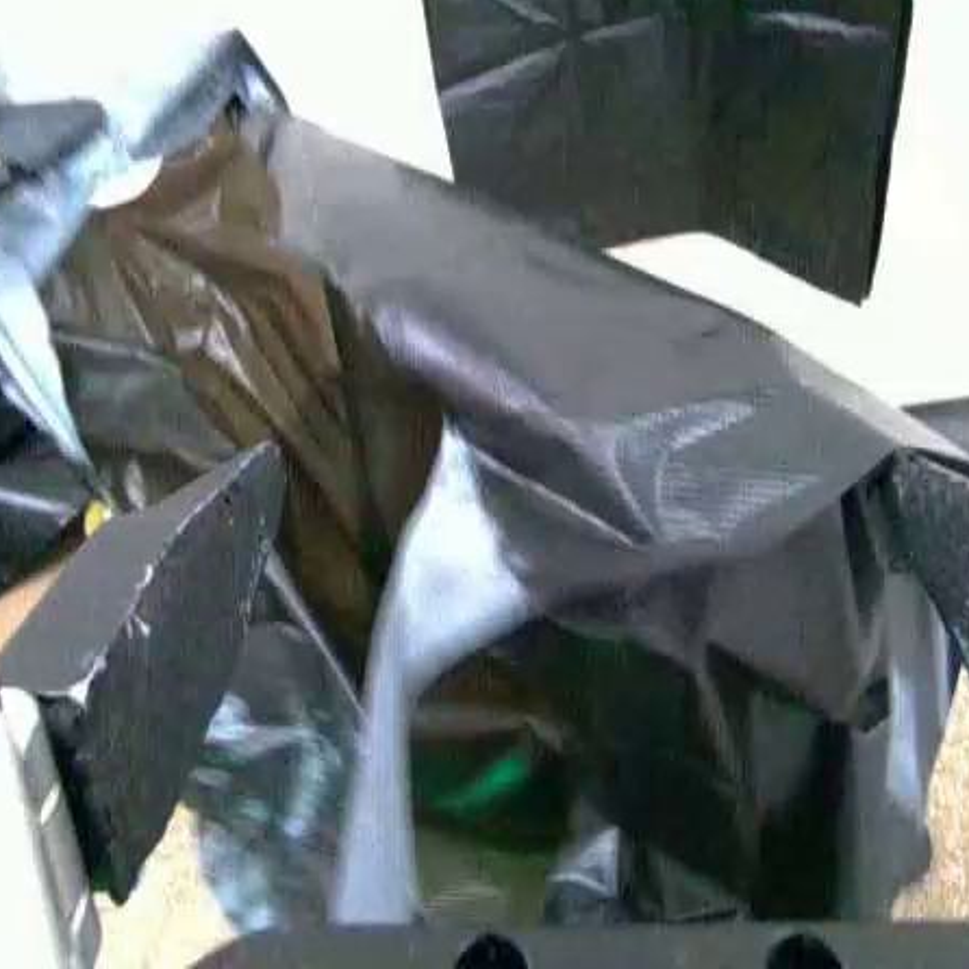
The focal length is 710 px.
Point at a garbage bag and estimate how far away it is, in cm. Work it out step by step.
Position in the image: (644, 83)
Edges: (444, 114), (896, 114)
Apparent size = 896 − 444 = 452 px
Real size ≈ 26.3 cm
Distance = focal length × real size ÷ apparent size = 710 × 26.3 ÷ 452 = 41.3 cm
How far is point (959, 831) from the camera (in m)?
0.429
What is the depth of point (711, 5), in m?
0.422
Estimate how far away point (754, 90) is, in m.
0.424
